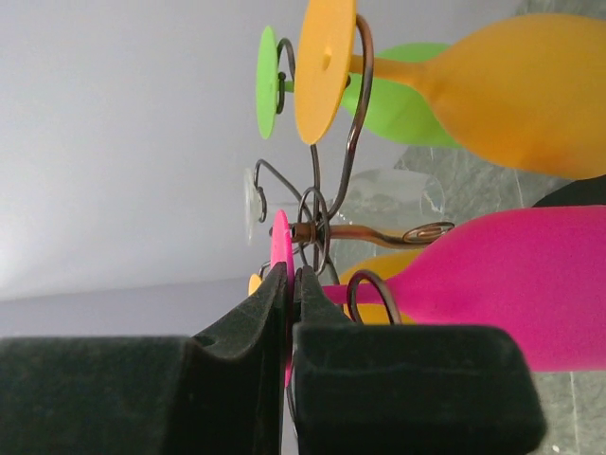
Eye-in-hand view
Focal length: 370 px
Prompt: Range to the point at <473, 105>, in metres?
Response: The camera is 0.182 metres from the point at <473, 105>.

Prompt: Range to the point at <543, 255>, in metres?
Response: The camera is 0.153 metres from the point at <543, 255>.

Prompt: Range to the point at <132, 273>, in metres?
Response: The camera is 0.931 metres from the point at <132, 273>.

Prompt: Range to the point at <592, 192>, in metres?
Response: The camera is 0.359 metres from the point at <592, 192>.

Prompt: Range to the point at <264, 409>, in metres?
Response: The camera is 0.063 metres from the point at <264, 409>.

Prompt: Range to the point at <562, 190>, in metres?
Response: The camera is 0.388 metres from the point at <562, 190>.

